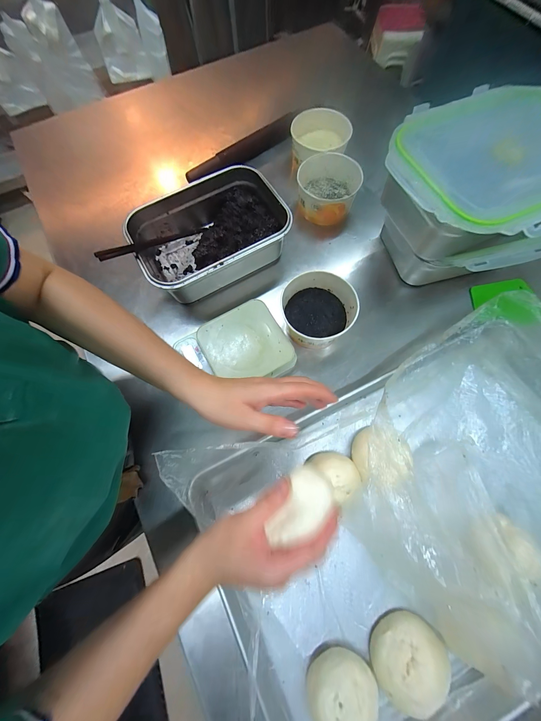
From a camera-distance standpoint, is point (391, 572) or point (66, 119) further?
point (66, 119)

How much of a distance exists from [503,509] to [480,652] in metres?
0.17

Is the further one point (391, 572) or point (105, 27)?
point (105, 27)

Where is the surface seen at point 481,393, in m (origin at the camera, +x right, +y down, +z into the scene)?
(0.367, 0.057, 0.428)

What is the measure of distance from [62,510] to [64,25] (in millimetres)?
2192

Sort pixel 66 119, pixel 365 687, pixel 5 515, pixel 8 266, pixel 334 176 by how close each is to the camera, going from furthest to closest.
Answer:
1. pixel 66 119
2. pixel 334 176
3. pixel 365 687
4. pixel 8 266
5. pixel 5 515

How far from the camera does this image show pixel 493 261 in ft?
1.31

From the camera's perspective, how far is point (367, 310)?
49.2 centimetres

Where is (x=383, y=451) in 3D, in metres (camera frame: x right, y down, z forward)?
(0.152, 0.122, 0.332)

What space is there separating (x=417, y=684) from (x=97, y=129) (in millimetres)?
1984

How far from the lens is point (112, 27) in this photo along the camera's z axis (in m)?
1.28

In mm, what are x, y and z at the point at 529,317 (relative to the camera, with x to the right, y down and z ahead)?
(391, -65, 373)

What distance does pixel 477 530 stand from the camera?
0.30 m

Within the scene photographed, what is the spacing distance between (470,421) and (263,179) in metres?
0.58

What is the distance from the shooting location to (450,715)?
29.4 centimetres

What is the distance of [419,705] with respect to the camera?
29.2 cm

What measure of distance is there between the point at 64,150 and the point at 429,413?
1822 millimetres

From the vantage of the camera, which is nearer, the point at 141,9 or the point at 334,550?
the point at 334,550

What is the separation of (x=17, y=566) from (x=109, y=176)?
163.9 cm

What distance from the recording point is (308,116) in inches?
21.57

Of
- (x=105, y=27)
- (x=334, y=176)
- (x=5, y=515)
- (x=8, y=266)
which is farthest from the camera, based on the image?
(x=105, y=27)

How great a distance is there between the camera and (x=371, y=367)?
1.491 ft

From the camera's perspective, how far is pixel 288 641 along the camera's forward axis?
1.111 feet
